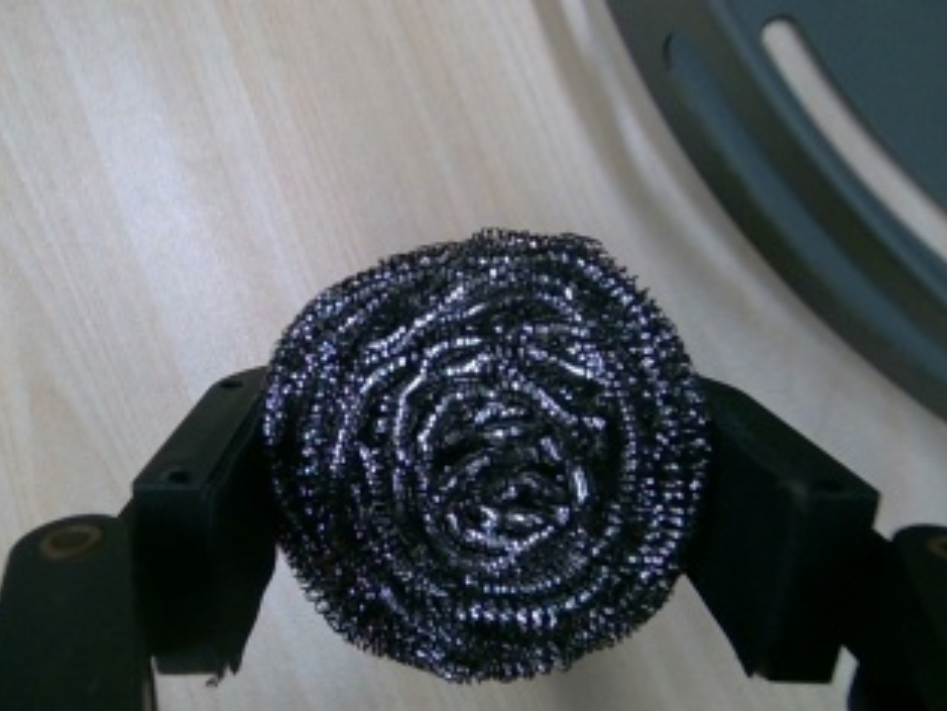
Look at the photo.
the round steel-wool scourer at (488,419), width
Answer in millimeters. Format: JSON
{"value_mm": 46}
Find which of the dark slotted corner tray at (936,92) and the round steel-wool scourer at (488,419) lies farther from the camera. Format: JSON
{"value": "dark slotted corner tray"}
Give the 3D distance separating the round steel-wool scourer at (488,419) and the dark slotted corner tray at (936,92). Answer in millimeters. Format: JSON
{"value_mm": 152}
